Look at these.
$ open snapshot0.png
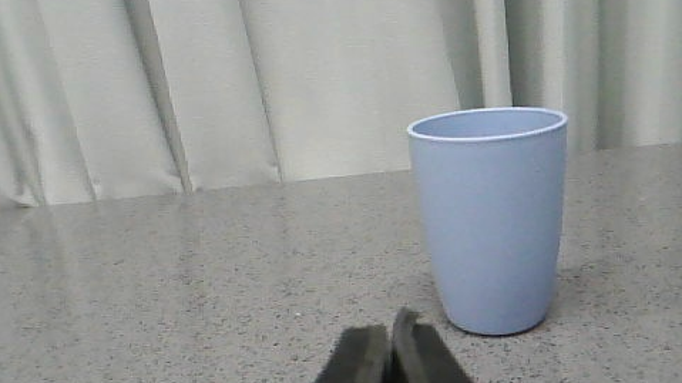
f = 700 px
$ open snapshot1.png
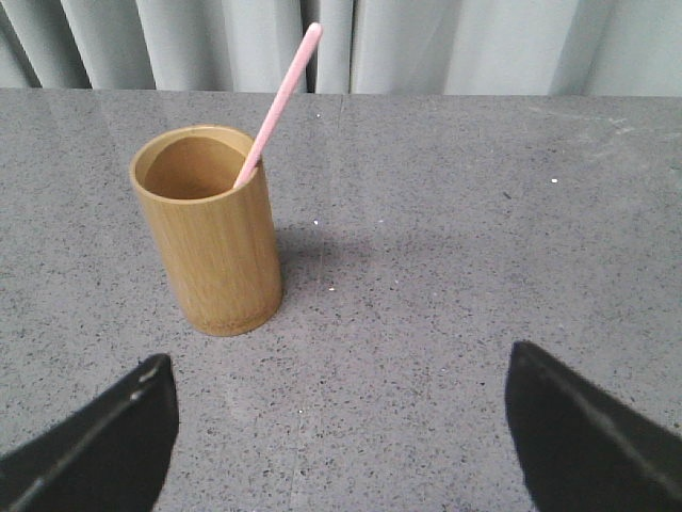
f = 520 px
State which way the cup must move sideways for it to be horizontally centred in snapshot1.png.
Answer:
Right
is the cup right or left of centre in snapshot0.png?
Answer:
Right
